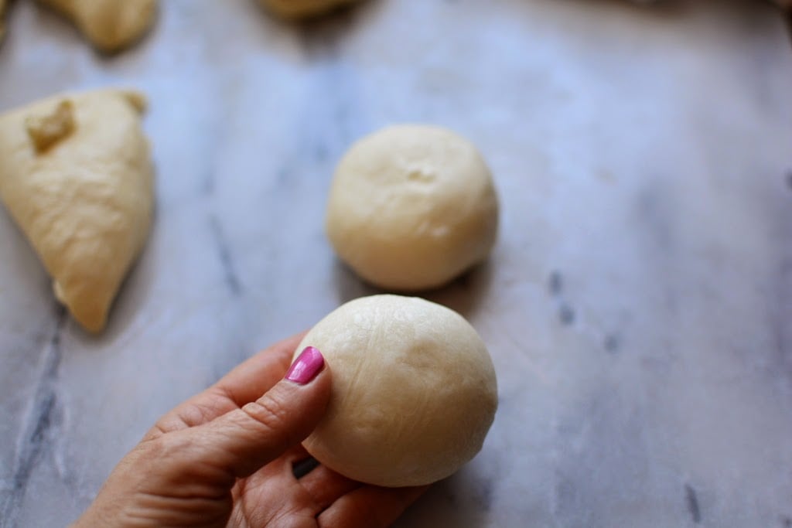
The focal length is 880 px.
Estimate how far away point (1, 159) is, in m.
0.369
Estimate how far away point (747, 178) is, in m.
0.401
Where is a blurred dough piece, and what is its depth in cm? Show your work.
Position in the image: (413, 207)
Opposite edges: (326, 226), (493, 187)
Apparent size = √((493 − 326)² + (226 − 187)²) = 171 px
Physical size ≈ 6.9 cm
Distance = focal length × physical size / apparent size = 880 × 6.9 / 171 = 35.5 cm
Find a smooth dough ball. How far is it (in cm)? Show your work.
Position in the image: (401, 390)
Opposite edges: (393, 295), (410, 485)
Apparent size = √((410 − 393)² + (485 − 295)²) = 191 px
Physical size ≈ 6.2 cm
Distance = focal length × physical size / apparent size = 880 × 6.2 / 191 = 28.6 cm
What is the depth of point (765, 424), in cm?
33.0
